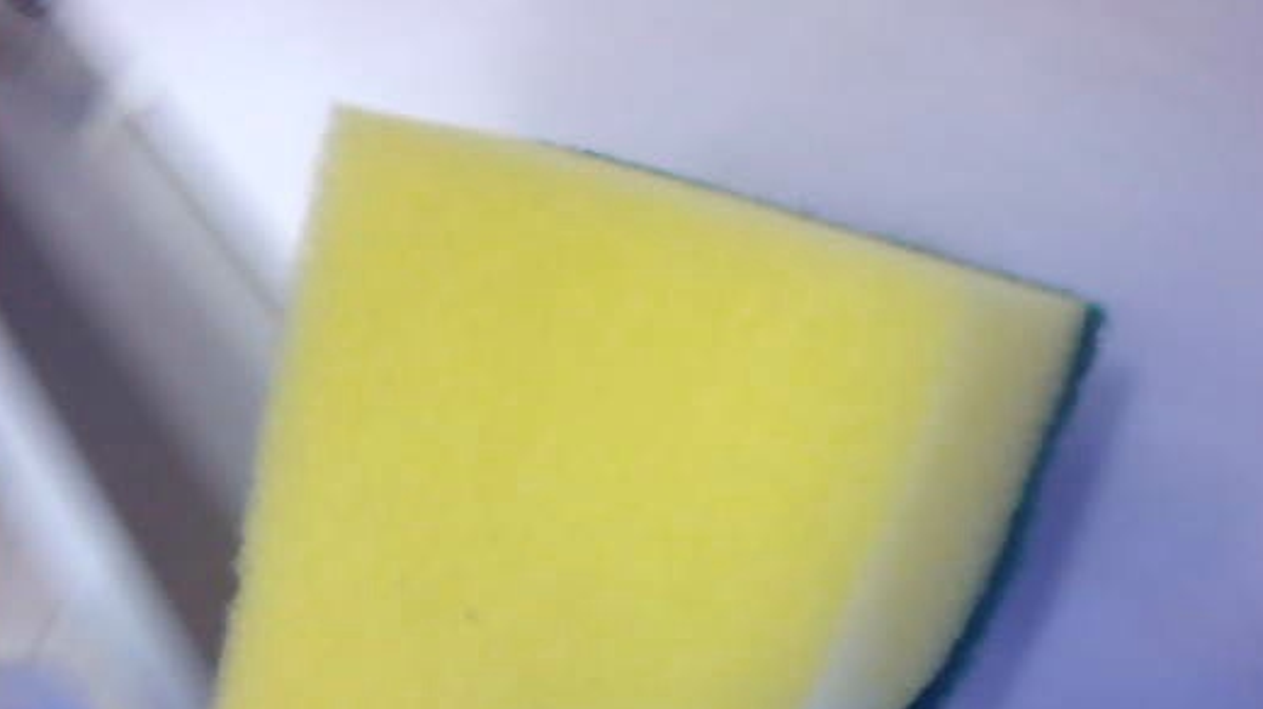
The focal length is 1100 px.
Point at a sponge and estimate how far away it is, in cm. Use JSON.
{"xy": [579, 571], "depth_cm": 9.3}
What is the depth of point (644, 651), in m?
0.092
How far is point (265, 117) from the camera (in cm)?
17.6
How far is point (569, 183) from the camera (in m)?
0.093
